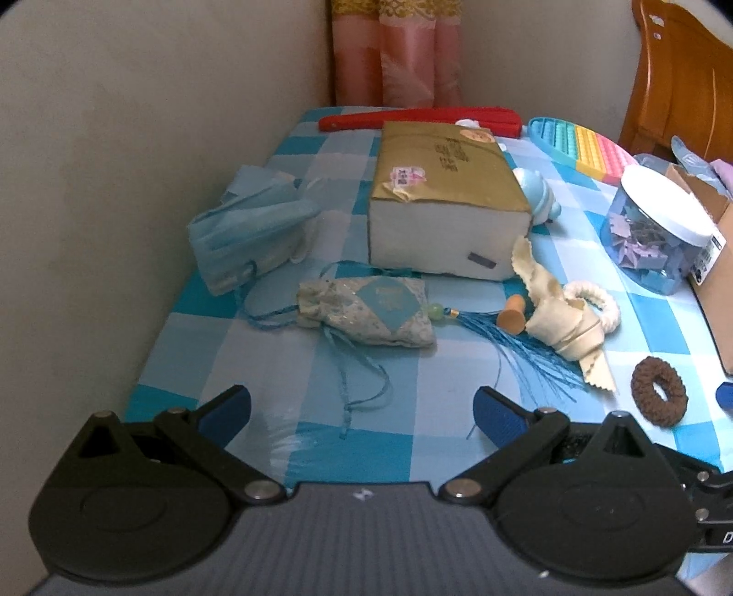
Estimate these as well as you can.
> Calculate the distance from the table at 284,367 to the blue tassel at 527,354. Tell me briefly.
approx 13.8 centimetres
> Where along the depth axis is the table at 284,367, counting from the camera? Answer in a sentence.
It's roughly 18.0 centimetres from the lens.
> Say which is more distant from the camera: the small cork at 513,317 or the surface at 178,458. Tell me briefly.
the small cork at 513,317
> Which of the surface at 608,111 and the blue tassel at 527,354 is the camera farther from? Answer in a sentence.
The more distant is the surface at 608,111.
> distance camera the knotted cream cloth at 558,317
Tell me briefly.
16.6 centimetres from the camera.
> How far is the knotted cream cloth at 558,317 away from the small cork at 513,317? Tell me briefly.
roughly 2.7 centimetres
> Is the surface at 467,317 or the surface at 277,126 the nearer one? Answer in a sentence.
The surface at 467,317 is closer to the camera.
